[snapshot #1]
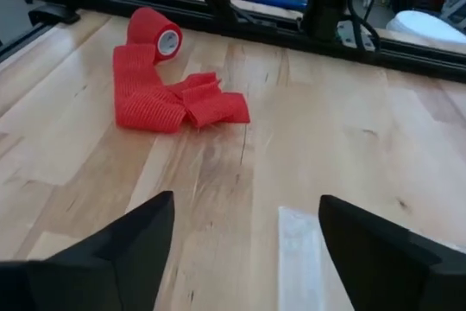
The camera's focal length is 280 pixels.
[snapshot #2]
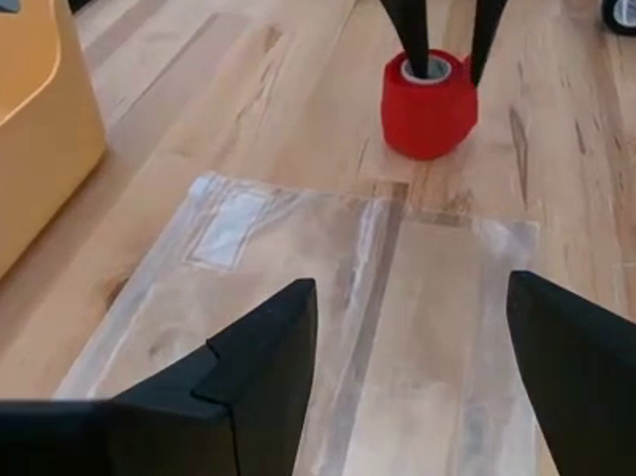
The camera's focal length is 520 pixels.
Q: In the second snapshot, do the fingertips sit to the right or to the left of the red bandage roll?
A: left
